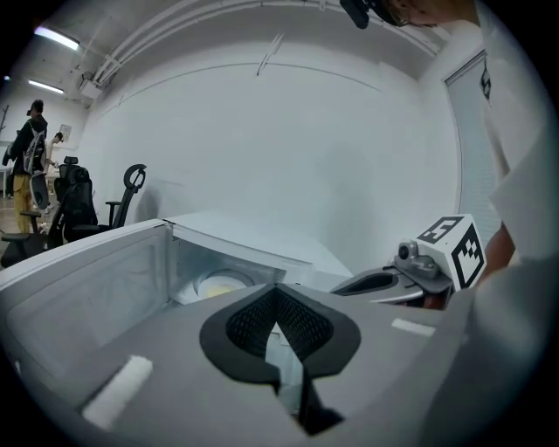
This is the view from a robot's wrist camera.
nearest to cam (the spot at (222, 158)|the spot at (306, 336)): the spot at (306, 336)
depth at the spot at (357, 112): 62.2 centimeters
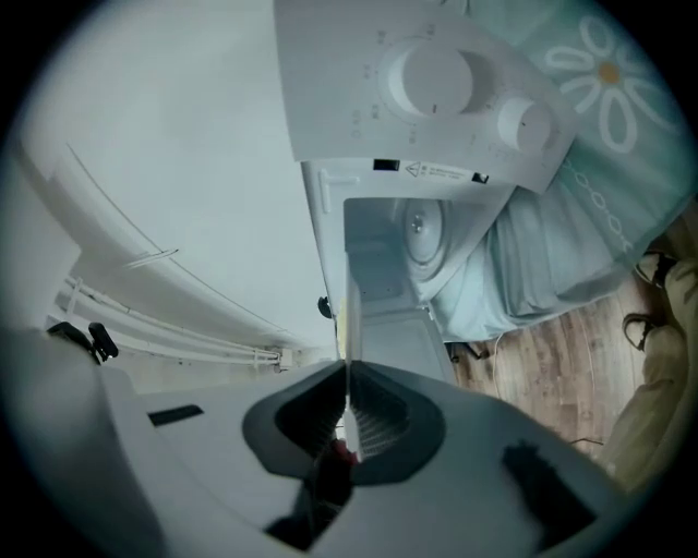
nearest to cam (the spot at (395, 354)|the spot at (340, 247)): the spot at (340, 247)
depth at the spot at (390, 253): 49.1 centimeters
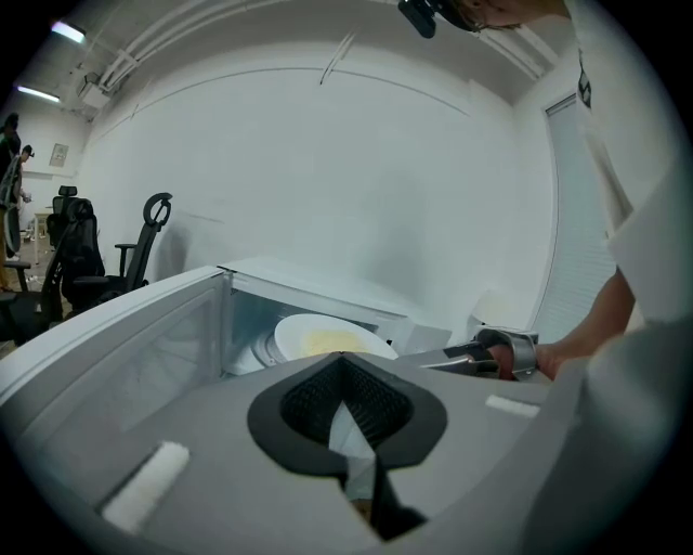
nearest to cam (the spot at (306, 381)|the spot at (237, 233)): the spot at (306, 381)
depth at the spot at (444, 191): 70.4 centimeters
